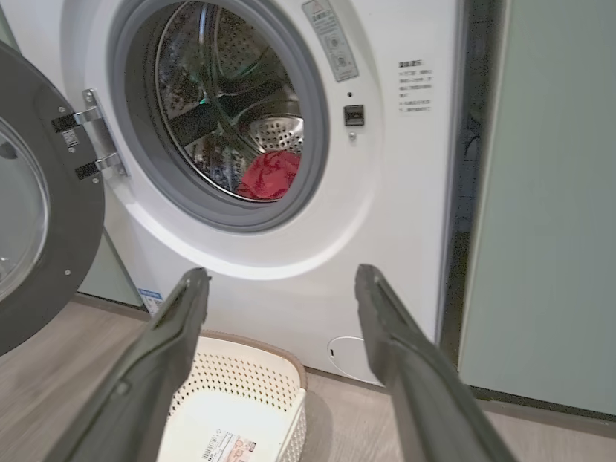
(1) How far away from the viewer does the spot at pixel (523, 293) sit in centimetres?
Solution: roughly 44.6 cm
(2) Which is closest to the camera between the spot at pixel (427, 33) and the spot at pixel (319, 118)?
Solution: the spot at pixel (427, 33)
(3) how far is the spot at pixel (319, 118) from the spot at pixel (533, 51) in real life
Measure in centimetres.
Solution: roughly 20.6 cm
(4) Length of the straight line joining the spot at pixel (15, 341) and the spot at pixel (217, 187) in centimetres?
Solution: roughly 39.2 cm
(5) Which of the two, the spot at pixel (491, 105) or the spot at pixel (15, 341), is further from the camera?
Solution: the spot at pixel (15, 341)
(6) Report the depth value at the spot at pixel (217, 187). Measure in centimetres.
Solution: roughly 64.7 cm
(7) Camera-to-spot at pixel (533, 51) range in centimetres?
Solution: roughly 30.9 cm
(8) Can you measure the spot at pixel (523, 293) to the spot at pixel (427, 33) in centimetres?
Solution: roughly 31.5 cm
